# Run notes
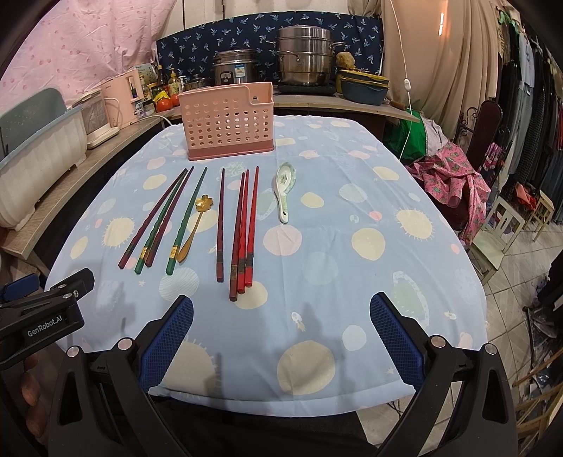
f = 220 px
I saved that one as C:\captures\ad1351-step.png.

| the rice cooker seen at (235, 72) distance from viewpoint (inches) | 33.1 |
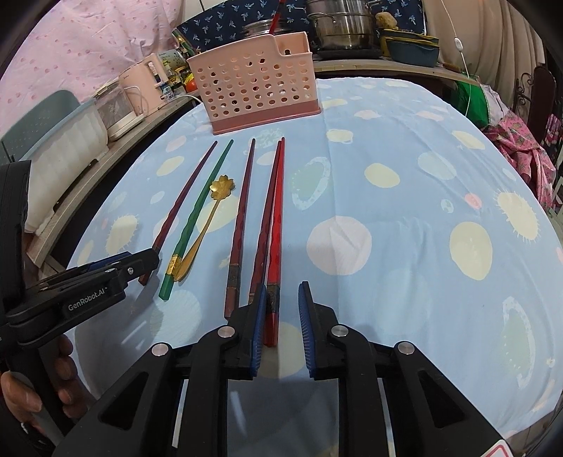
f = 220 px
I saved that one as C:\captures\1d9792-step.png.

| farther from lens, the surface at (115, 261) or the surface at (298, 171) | surface at (298, 171) |
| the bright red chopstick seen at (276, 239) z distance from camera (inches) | 6.2 |
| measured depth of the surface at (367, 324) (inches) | 4.3 |
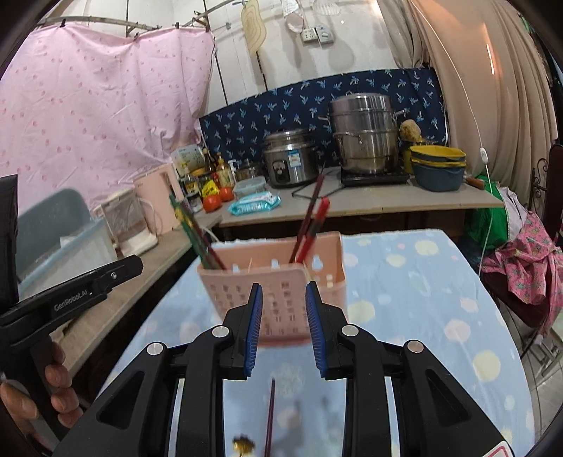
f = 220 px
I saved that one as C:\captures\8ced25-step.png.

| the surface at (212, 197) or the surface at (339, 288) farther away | surface at (212, 197) |
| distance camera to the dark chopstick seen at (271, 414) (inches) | 7.9 |
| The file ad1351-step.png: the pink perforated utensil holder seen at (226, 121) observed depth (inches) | 14.6 |
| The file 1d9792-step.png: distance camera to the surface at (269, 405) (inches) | 3.5 |
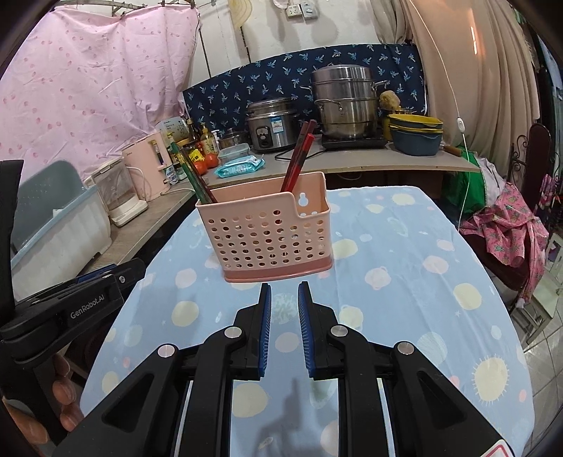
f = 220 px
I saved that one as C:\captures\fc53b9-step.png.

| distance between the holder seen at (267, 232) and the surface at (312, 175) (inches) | 4.4 |
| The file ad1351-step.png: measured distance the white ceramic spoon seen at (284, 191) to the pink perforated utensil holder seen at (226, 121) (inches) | 7.8 |
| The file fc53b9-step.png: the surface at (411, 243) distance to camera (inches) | 13.9 |
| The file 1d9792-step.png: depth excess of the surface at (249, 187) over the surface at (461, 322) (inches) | 4.7 |
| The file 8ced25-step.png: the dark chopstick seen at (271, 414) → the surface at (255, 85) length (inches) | 57.8 |
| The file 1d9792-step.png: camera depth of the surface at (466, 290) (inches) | 4.0 |
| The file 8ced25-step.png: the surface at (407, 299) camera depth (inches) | 12.5 |
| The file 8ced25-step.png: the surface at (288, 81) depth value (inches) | 41.4 |
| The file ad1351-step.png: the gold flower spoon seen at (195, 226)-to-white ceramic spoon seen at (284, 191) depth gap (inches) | 1.8 |
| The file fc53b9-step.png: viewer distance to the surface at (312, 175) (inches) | 12.6 |
